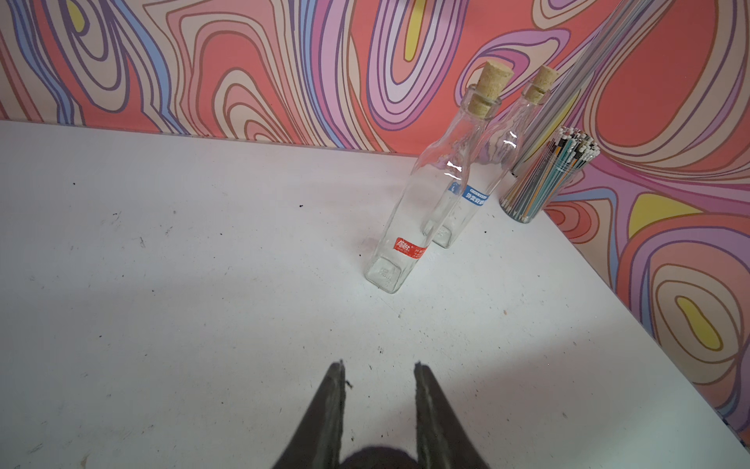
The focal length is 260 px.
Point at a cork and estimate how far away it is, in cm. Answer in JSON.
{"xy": [496, 75], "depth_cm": 19.8}
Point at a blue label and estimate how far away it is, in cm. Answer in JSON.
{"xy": [480, 196], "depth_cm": 38.5}
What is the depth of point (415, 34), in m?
0.484
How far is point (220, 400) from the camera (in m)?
0.244
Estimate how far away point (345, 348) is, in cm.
30.9
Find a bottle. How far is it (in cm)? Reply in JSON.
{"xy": [441, 167], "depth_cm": 24.4}
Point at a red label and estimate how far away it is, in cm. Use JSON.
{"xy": [402, 246], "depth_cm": 30.5}
